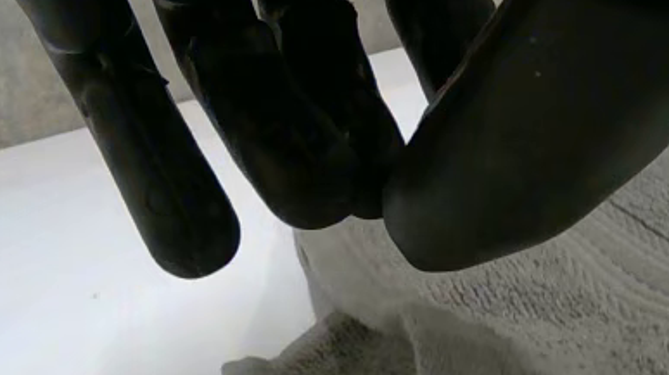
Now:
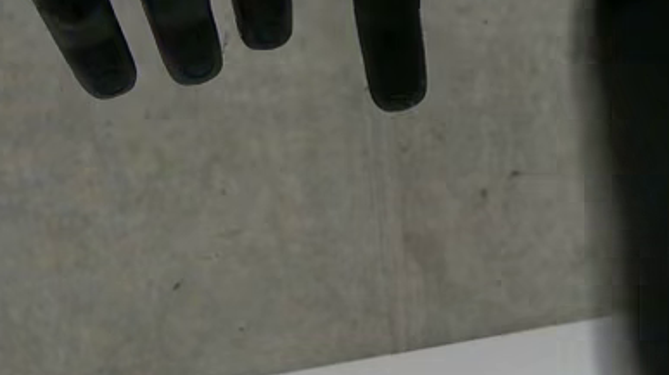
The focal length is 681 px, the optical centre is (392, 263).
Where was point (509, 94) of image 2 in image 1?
out of view
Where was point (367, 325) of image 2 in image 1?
hidden
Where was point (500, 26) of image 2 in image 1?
out of view
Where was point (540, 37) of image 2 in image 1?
out of view
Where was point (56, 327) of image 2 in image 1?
out of view
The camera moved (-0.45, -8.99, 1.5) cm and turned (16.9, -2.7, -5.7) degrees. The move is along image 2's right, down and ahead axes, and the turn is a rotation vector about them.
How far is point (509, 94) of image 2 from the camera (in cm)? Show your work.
Same point in image 1: out of view, so can't triangulate
Depth ≈ 68.0 cm
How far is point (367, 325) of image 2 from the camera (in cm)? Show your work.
Same point in image 1: hidden, so can't triangulate
Depth ≈ 67.9 cm
